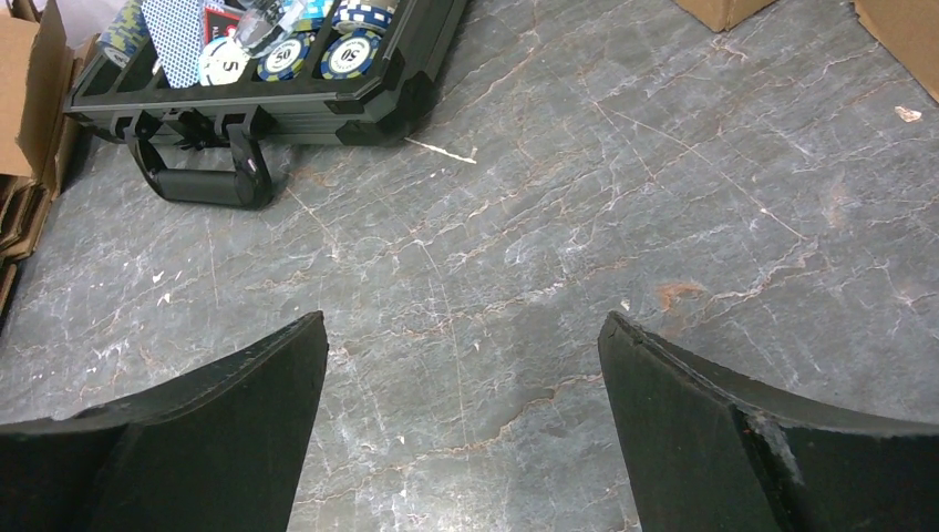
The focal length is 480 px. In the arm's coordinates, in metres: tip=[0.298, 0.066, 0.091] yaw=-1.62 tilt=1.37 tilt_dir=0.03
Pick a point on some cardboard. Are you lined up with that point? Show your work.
Cardboard: pixel (905, 33)
Going straight down, the gripper lands at: (530, 380)
Gap right in the picture: about 0.180 m
Gap up in the picture: about 0.132 m
Picture right, in the arm's axes = (cos(yaw), sin(yaw)) = (cos(-1.62), sin(-1.62)) = (-0.049, -0.999)
Picture up, in the arm's axes = (-sin(yaw), cos(yaw)) = (0.999, -0.049)
Move = gap right * picture right + gap up * picture up = 0.180 * (-0.049, -0.999) + 0.132 * (0.999, -0.049) = (0.123, -0.186) m
Target = tip + move = (0.298, 0.066) + (0.123, -0.186) = (0.421, -0.120) m
Length of the move = sqrt(0.123^2 + (-0.186)^2) = 0.223 m
Lined up (within 0.02 m)? 0.223 >= 0.02, so no
